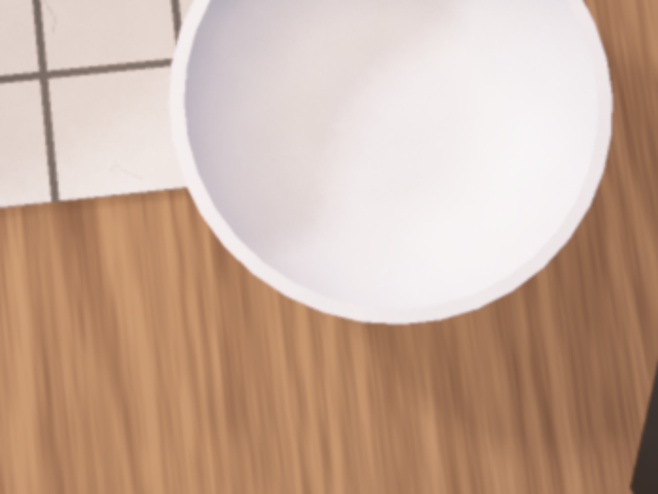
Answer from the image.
Q1. Work out how far the bowl near (391, 104) is from the camera's viewpoint.
A1. About 216 millimetres.

Q2. Are the camera and point (2, 232) separated by more than 120 millimetres?
A2. Yes.

Q3. Estimate depth: point (132, 334).
A3. About 212 millimetres.

